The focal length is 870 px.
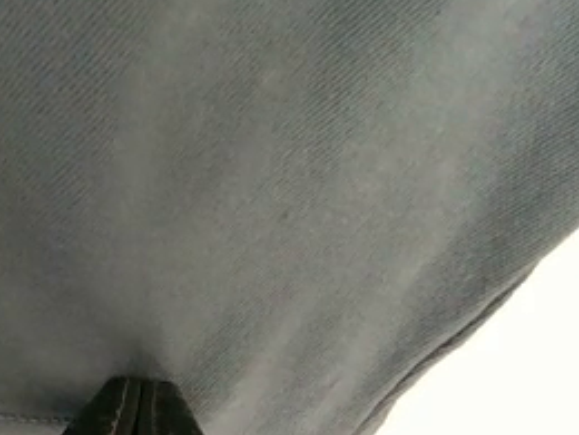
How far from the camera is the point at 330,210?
5.38 inches

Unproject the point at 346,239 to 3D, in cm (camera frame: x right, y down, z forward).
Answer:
(0.9, 0.4, 14.2)

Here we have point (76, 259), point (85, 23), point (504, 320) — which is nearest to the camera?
point (85, 23)

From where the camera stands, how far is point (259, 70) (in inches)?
4.58

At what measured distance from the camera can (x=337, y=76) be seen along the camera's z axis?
0.401 ft

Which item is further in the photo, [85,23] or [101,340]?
[101,340]

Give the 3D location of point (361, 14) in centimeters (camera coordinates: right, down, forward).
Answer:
(0.9, -2.6, 11.8)

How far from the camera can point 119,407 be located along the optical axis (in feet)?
0.397

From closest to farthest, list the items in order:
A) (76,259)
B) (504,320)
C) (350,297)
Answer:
1. (76,259)
2. (350,297)
3. (504,320)

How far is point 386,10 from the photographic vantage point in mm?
119

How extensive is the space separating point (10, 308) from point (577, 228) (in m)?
0.097

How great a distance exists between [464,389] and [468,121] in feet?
0.249

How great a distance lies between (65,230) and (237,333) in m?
0.039

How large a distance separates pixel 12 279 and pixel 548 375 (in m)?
0.132

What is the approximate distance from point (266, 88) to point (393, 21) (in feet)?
0.062

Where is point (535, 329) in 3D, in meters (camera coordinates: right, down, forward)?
(0.050, 0.023, 0.186)

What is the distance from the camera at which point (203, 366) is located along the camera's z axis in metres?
0.146

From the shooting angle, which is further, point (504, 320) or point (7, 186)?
point (504, 320)

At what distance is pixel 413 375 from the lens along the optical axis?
0.173 m

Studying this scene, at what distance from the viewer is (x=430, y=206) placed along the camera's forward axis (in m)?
0.145

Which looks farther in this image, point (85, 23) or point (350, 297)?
point (350, 297)

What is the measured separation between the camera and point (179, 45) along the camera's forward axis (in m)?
0.108
